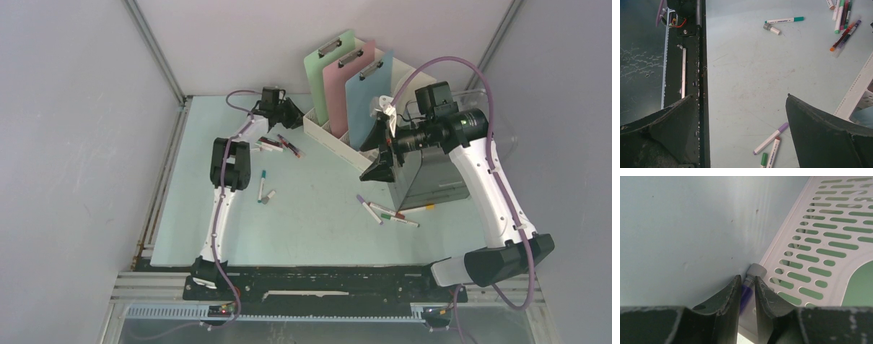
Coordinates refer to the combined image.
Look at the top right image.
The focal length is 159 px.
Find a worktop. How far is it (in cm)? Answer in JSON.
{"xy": [747, 58], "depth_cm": 50.5}
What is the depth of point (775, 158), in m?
0.419
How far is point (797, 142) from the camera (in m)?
0.118
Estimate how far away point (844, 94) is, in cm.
43.4
